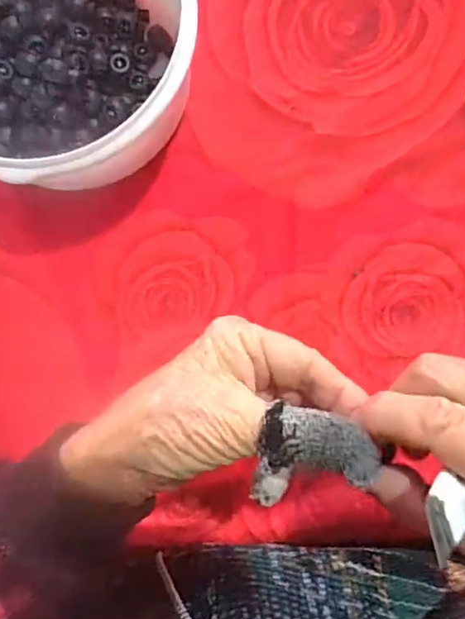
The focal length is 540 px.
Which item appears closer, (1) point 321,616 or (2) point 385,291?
(1) point 321,616

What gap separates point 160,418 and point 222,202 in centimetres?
16.3

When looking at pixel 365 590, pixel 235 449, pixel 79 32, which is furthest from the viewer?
pixel 79 32

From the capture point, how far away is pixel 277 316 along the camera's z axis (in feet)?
1.08

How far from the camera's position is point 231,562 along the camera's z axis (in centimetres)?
27.1

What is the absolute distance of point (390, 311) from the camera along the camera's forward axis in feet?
1.08

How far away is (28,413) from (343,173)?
0.799 ft

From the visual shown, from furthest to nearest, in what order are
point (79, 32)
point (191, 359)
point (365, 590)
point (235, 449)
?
point (79, 32) > point (365, 590) > point (191, 359) > point (235, 449)

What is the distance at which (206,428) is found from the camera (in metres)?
0.22

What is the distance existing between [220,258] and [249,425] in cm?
14.0

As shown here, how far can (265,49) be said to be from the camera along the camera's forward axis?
345mm

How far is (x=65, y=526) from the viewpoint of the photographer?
0.790 ft

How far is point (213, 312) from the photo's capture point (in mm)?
329

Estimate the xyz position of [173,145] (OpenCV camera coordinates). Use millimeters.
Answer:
(-38, -105, 341)

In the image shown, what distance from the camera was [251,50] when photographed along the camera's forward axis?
346 mm

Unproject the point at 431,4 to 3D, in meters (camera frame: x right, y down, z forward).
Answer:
(0.128, -0.197, 0.341)

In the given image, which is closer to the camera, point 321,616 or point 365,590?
point 321,616

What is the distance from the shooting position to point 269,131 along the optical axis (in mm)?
339

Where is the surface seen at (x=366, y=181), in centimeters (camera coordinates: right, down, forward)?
(8.3, -8.0, 33.3)

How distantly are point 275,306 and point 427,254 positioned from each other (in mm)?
99

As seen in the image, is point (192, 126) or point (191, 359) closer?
point (191, 359)

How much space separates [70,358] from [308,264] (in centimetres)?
15.7

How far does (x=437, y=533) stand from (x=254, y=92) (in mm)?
273
